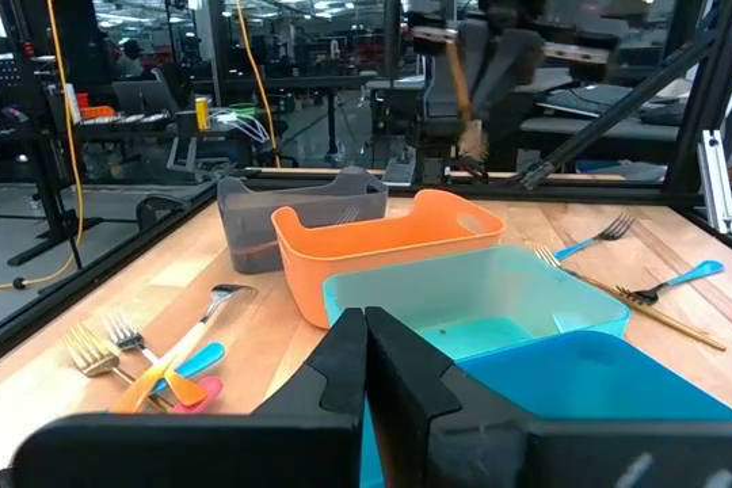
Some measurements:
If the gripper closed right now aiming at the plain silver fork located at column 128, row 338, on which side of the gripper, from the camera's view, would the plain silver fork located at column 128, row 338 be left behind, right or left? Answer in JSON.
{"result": "left"}
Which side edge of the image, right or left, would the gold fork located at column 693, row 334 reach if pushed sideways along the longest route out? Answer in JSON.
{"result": "left"}
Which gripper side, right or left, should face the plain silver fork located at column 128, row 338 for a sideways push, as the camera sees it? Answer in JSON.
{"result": "left"}
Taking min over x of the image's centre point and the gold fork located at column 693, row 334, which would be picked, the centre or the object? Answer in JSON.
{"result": "the centre"}
